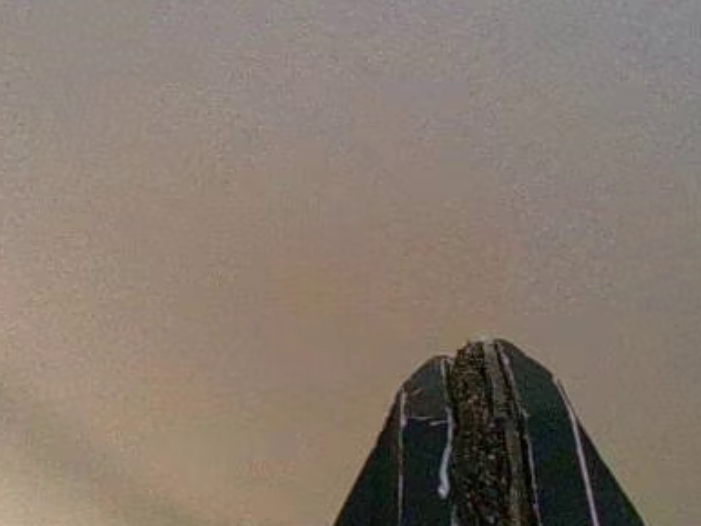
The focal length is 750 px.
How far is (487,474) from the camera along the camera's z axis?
75 mm

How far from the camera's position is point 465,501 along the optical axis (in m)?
0.072

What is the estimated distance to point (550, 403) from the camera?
0.278 ft

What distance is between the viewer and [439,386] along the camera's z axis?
0.290 ft

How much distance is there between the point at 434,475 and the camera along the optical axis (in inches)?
2.96

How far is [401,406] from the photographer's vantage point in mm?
87

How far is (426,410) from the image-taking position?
8.4 cm

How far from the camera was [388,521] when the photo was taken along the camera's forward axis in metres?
0.072
